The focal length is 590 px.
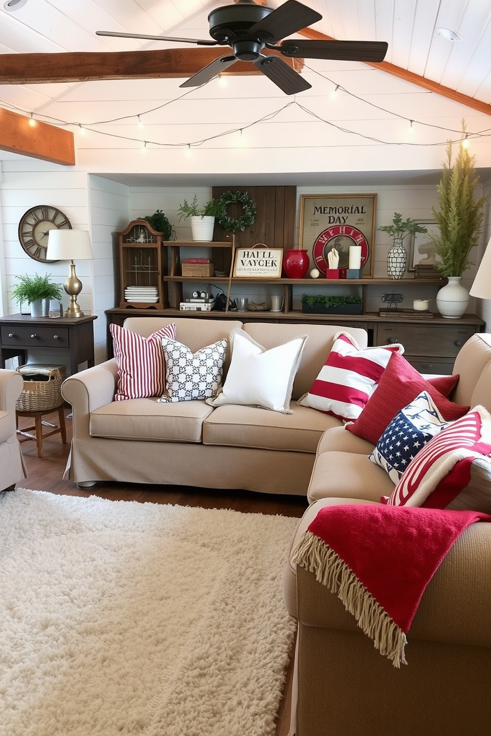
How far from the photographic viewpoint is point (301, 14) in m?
1.83

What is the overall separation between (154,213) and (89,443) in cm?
269

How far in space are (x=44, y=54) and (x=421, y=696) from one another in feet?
11.7

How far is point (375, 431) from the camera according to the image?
2670mm

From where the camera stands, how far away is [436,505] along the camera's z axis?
1590 millimetres

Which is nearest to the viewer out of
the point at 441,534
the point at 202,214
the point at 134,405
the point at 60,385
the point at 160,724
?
the point at 441,534

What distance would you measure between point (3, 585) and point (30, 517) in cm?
63

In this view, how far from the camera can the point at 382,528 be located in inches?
56.8

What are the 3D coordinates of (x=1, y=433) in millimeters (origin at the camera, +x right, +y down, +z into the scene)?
(-1273, 342, 3097)

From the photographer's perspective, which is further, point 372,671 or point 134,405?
point 134,405

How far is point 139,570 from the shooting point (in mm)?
2509

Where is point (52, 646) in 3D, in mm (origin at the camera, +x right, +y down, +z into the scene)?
(-658, 951, 2034)

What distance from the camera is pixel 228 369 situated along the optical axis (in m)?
3.53

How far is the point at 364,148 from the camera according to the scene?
14.0ft

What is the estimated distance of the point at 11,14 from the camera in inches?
132

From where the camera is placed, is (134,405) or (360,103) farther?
(360,103)

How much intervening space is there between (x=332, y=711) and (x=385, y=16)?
3206 mm

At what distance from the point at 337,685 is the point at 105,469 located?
2.12 meters

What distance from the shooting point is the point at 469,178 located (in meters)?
4.41

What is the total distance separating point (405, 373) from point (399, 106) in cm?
243

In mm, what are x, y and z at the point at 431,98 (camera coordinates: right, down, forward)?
(1302, -1884, 4146)

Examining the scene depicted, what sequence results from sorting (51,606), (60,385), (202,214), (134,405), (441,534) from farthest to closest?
(202,214) > (60,385) > (134,405) > (51,606) > (441,534)

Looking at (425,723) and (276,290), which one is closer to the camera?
(425,723)
